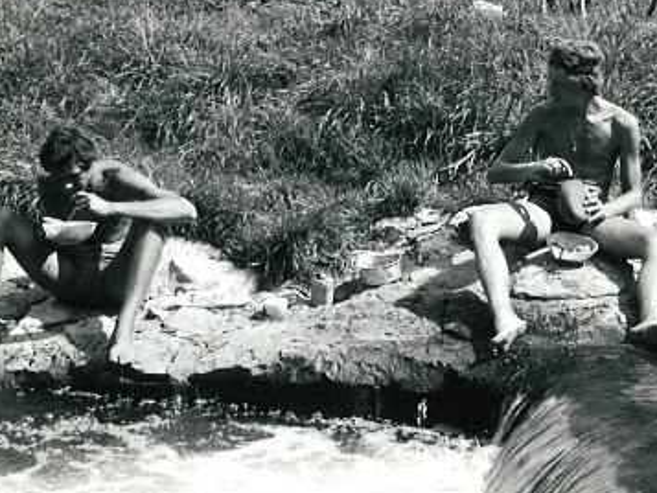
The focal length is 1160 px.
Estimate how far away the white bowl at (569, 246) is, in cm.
606.6
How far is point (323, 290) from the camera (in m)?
6.877
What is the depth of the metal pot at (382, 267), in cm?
679.7
